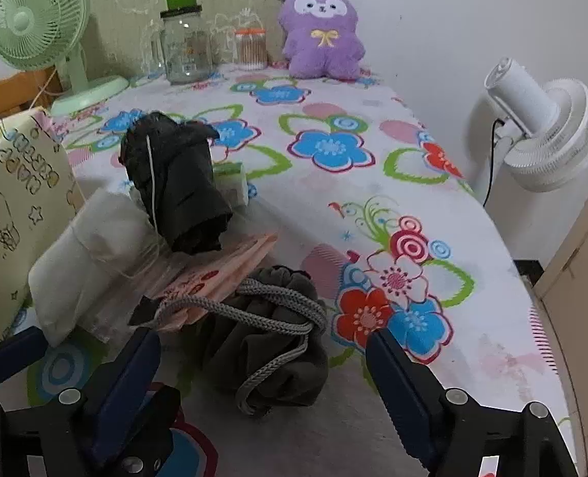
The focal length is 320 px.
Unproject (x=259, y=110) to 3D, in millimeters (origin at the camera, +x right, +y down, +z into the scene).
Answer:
(-39, -156, 360)

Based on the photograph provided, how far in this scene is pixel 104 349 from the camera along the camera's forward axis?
0.138 metres

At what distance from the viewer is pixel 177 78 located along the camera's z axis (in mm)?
466

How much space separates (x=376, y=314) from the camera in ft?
0.527

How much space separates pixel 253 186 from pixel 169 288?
12.2 cm

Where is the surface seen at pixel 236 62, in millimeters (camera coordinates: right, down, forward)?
(-111, -369, 577)

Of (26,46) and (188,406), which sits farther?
(26,46)

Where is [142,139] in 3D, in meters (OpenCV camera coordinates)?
(-0.085, -0.057, 0.158)

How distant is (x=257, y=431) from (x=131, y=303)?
0.280 ft

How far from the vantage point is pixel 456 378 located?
5.20 inches

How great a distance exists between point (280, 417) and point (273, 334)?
4.3 cm

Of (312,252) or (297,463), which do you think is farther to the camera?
(312,252)

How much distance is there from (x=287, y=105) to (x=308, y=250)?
0.255m

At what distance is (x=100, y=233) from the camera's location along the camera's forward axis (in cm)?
13.4

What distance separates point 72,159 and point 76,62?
324 millimetres

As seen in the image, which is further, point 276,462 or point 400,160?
point 400,160

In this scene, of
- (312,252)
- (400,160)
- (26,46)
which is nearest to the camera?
(312,252)

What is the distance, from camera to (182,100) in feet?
1.342

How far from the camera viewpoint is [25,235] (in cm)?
15.1

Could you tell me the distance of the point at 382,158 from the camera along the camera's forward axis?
0.920 feet

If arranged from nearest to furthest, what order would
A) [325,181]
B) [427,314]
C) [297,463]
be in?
[297,463] < [427,314] < [325,181]

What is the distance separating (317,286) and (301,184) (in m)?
0.098

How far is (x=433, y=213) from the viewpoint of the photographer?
222 mm
